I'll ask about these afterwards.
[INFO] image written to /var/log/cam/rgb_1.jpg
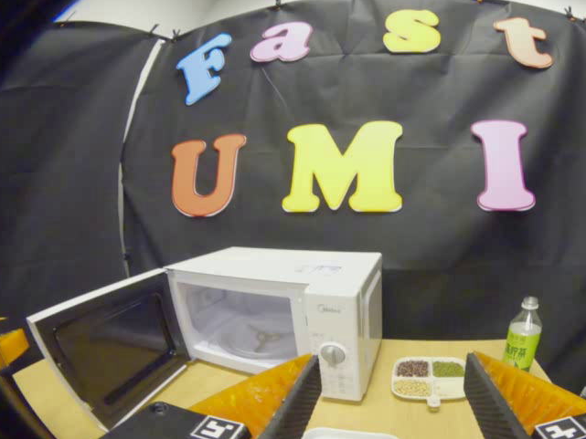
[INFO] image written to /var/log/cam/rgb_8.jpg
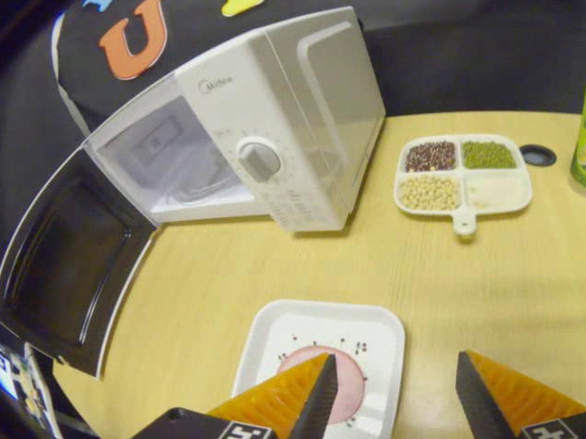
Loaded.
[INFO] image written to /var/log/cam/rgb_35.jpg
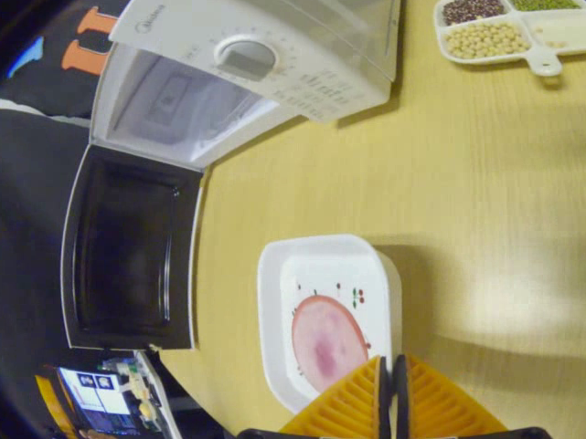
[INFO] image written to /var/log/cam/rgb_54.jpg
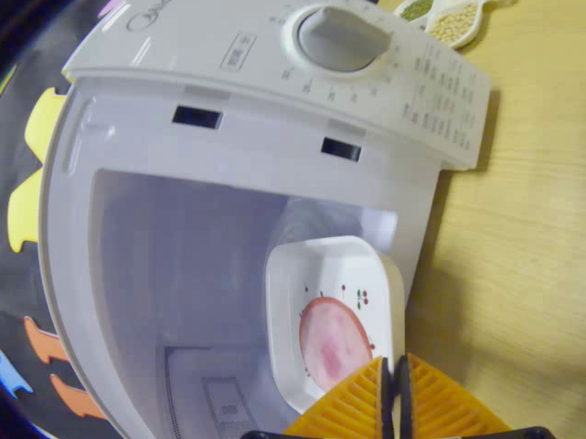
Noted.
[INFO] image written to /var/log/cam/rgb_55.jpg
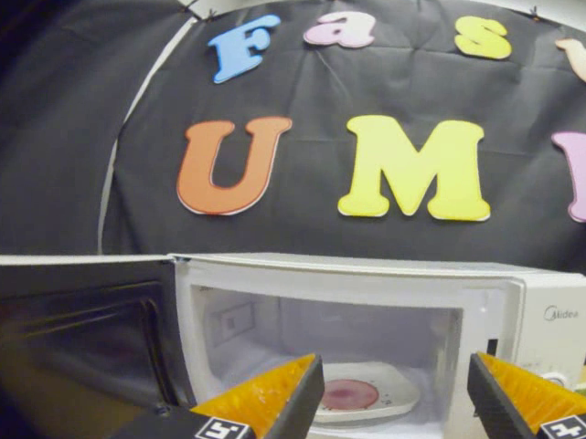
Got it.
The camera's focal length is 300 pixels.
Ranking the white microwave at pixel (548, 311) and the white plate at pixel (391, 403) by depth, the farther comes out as the white plate.
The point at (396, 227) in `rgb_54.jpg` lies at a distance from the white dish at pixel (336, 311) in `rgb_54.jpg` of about 78 millimeters.
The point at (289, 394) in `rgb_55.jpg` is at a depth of 105 millimeters.
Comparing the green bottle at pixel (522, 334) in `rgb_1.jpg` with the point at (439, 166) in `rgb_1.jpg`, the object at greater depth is the point at (439, 166) in `rgb_1.jpg`.
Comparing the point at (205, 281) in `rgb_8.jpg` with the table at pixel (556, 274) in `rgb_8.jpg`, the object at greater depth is the point at (205, 281) in `rgb_8.jpg`.
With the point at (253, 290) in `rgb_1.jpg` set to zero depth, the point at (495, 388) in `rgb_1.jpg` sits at -417 millimeters.
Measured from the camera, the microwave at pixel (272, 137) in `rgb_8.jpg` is 226 millimeters away.
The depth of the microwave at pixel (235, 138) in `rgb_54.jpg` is 128 millimeters.
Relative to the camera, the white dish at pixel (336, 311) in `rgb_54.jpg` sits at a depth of 194 millimeters.
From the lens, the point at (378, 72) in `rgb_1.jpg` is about 788 millimeters away.
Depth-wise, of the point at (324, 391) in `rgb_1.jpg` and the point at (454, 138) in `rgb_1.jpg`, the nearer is the point at (324, 391) in `rgb_1.jpg`.
